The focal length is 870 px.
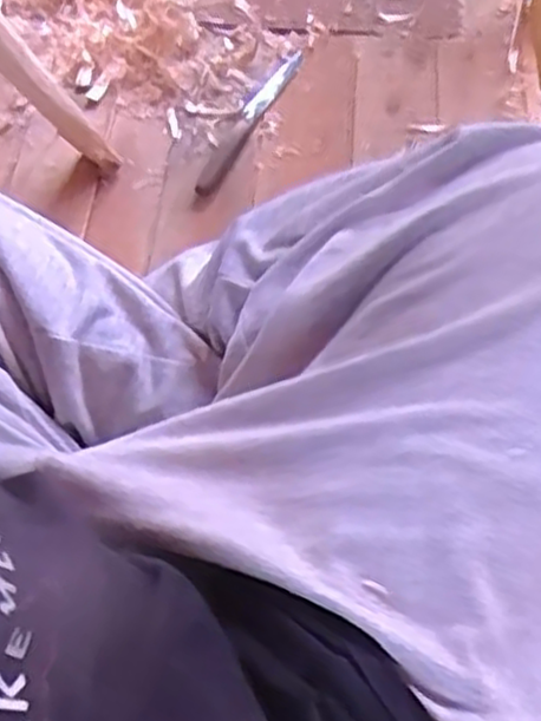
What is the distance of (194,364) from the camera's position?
1.890 ft

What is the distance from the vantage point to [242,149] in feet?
2.765

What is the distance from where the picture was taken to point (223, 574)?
0.402m

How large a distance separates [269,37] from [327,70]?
2.81 inches

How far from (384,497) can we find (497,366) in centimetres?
9.2

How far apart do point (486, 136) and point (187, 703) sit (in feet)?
1.212

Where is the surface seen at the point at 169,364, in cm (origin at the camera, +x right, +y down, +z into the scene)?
(-6.6, 0.2, 57.2)

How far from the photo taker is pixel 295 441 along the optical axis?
1.522 feet

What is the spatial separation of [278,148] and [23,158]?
0.833ft

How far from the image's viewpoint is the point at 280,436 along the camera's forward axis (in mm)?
470

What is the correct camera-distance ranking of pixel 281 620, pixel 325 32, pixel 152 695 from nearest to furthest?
1. pixel 152 695
2. pixel 281 620
3. pixel 325 32

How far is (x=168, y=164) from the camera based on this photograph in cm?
83.0

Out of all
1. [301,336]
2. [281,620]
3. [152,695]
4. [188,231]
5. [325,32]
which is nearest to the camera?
[152,695]

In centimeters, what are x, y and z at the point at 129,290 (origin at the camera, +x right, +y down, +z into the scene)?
(-9.4, -4.7, 58.0)

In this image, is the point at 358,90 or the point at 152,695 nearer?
the point at 152,695

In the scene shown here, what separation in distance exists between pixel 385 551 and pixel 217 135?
550mm

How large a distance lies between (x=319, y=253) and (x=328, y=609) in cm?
23.7

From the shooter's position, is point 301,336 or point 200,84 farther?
point 200,84

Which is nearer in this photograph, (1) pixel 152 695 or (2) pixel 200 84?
(1) pixel 152 695

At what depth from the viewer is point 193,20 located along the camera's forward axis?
896mm

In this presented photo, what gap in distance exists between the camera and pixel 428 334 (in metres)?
0.470

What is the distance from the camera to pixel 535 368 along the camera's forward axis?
1.486 feet

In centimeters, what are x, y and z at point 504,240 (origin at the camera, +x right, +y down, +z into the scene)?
(12.8, -6.6, 48.0)
